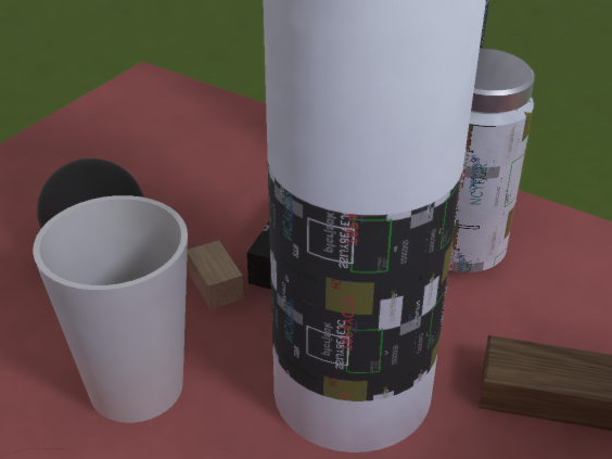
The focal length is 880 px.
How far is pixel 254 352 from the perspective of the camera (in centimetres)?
51.4

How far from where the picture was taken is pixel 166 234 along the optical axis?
17.95 inches

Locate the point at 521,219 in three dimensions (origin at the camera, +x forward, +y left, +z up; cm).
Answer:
(61.5, -15.2, 0.7)

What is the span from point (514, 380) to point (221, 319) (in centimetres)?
17.9

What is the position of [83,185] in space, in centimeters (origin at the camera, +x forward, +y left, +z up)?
(53.6, 13.4, 2.7)

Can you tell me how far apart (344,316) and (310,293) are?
1.8 cm

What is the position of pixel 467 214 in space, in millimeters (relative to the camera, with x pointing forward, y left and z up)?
(533, -98, 9)

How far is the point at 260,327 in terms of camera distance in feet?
1.741

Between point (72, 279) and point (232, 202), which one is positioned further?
point (232, 202)

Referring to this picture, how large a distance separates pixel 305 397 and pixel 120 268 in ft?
0.401

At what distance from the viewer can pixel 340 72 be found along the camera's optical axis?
0.324 meters

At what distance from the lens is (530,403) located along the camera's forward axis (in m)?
0.467

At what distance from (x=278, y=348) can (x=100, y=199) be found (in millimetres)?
119

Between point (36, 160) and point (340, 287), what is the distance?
365 mm

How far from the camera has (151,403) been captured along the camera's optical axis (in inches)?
18.38

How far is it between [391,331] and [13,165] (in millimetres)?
377

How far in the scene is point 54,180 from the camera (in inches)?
21.42

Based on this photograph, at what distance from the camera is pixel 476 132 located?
498 millimetres

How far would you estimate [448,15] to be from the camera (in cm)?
32.0
